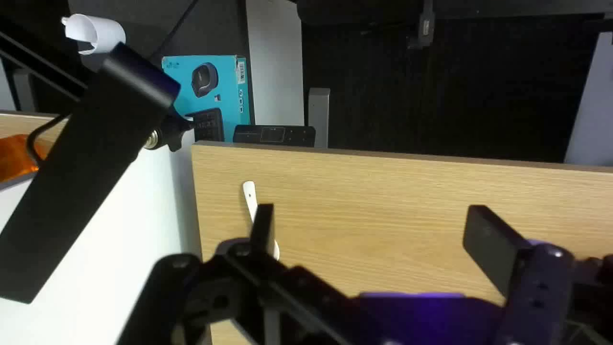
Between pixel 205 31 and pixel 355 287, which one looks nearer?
pixel 355 287

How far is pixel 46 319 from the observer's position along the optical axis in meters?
0.427

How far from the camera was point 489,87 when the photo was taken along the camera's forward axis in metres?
1.087

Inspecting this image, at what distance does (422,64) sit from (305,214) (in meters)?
0.787

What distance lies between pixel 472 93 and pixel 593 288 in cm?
111.9

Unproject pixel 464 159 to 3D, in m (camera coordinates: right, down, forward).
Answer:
(0.217, -0.020, 0.486)

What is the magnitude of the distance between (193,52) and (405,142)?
760 mm

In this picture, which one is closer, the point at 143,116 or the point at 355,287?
the point at 143,116

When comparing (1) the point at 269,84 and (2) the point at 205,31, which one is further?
(1) the point at 269,84

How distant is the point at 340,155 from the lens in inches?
20.00

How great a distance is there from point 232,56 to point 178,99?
155 mm

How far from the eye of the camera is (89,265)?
478 mm

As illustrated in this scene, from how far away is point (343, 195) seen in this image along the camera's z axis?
0.526 meters

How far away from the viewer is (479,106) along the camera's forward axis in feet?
3.650

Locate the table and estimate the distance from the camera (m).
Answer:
(364, 191), 0.517 m

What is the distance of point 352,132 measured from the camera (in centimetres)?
125.6

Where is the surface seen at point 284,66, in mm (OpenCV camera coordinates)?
(-70, -321, 1048)

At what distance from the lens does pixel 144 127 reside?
0.177 m
